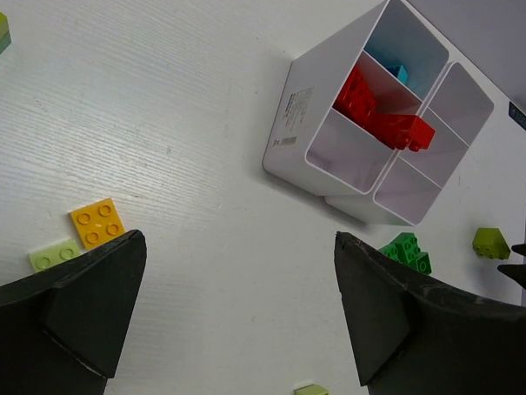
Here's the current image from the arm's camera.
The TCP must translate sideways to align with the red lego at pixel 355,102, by 9.8 cm to the right.
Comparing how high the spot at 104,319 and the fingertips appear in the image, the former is lower.
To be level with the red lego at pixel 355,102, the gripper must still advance 18.3 cm.
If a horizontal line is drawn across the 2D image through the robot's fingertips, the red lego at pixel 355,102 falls above it.
